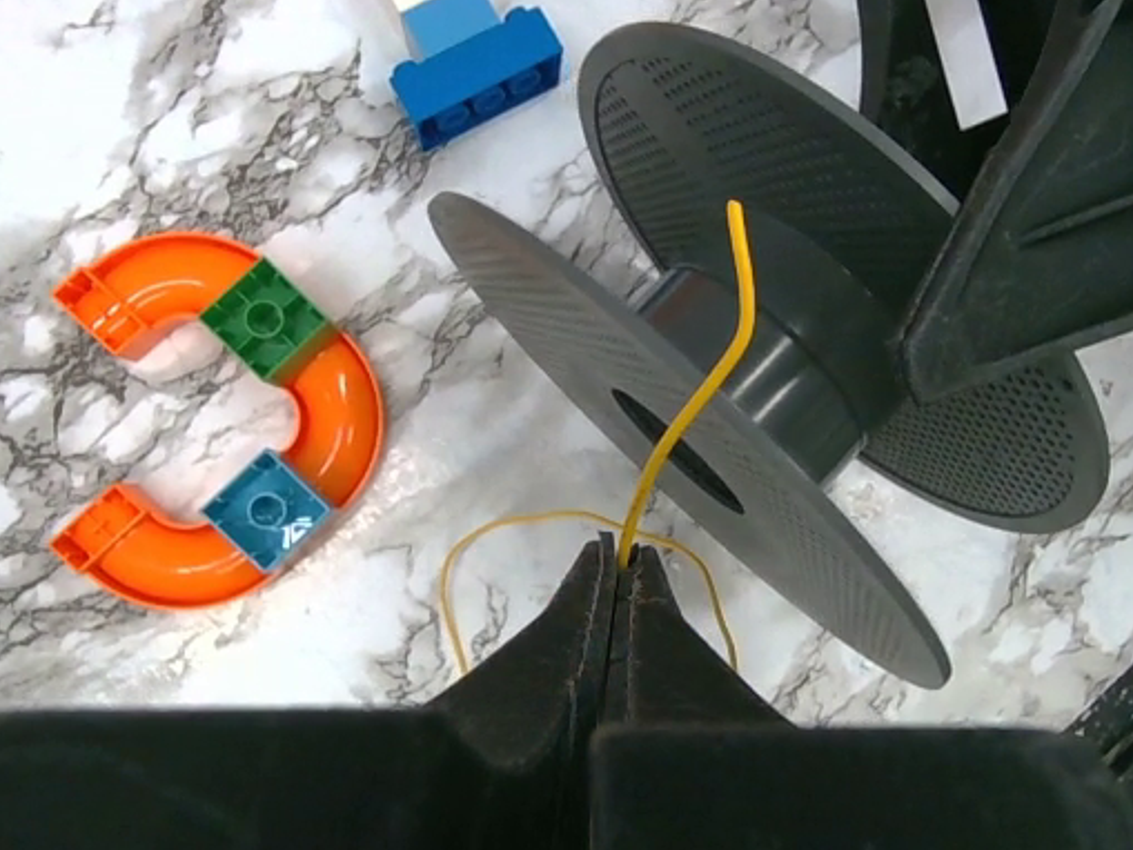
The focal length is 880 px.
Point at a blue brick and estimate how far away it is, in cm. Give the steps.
Position in the image: (265, 510)
Edge pixels: (233, 478), (299, 544)
Apparent size = sqrt((299 - 233)**2 + (544 - 478)**2) = 93 px
True size ~ 3.2 cm
Distance = focal length * true size / apparent size = 880 * 3.2 / 93 = 30.3 cm
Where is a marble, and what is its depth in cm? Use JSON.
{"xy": [156, 67], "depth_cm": 33.5}
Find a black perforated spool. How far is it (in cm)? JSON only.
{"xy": [695, 123], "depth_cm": 23.6}
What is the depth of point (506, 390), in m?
0.356
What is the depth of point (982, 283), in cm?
16.8
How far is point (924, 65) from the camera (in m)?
0.245
